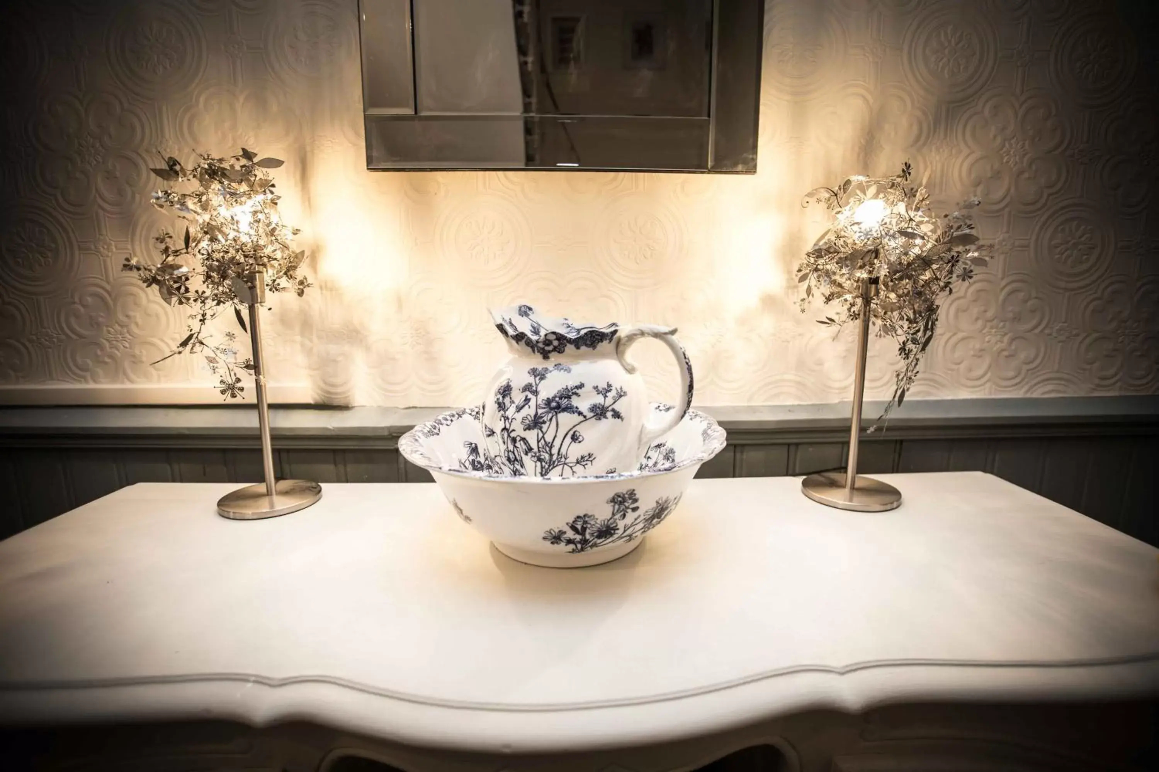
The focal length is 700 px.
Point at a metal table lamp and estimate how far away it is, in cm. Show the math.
Location: (271, 488)
Opposite edges: (253, 273), (269, 516)
Apparent span = √((269 − 253)² + (516 − 273)²) = 244 px
True span ≈ 34.5 cm
Distance = focal length × true span / apparent span = 700 × 34.5 / 244 = 99.0 cm
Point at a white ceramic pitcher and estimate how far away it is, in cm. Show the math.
Location: (574, 397)
Opposite edges: (483, 406), (690, 385)
Apparent span = √((690 − 483)² + (406 − 385)²) = 208 px
True span ≈ 24.0 cm
Distance = focal length × true span / apparent span = 700 × 24.0 / 208 = 80.8 cm
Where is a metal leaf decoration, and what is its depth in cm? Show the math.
Location: (894, 261)
Opposite edges: (875, 180), (903, 399)
Apparent span = √((903 − 875)² + (399 − 180)²) = 221 px
True span ≈ 29.5 cm
Distance = focal length × true span / apparent span = 700 × 29.5 / 221 = 93.4 cm
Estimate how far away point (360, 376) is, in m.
1.155
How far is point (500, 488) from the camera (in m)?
0.728
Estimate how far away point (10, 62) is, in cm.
104.4
